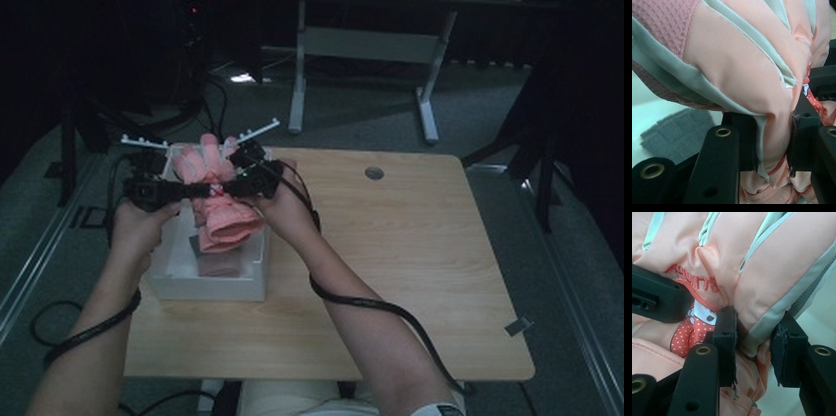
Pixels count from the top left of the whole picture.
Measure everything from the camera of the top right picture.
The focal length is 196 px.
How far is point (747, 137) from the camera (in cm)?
8.5
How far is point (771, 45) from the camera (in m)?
0.079
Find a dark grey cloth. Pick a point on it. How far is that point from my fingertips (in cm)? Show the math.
Where the fingertips would meet: at (767, 106), depth ≈ 11.2 cm
Dark grey cloth: at (675, 133), depth ≈ 26.9 cm
Ahead = object depth − fingertip depth = 26.9 − 11.2 = 15.7 cm
Right of the fingertips ≈ -11.1 cm
Down from the fingertips ≈ 4.5 cm
Total distance = √(ahead² + right² + down²) = √(15.7² + (-11.1)² + 4.5²) = 19.7 cm
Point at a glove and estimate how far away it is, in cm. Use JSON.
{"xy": [738, 63], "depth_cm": 7.3}
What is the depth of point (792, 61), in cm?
8.2
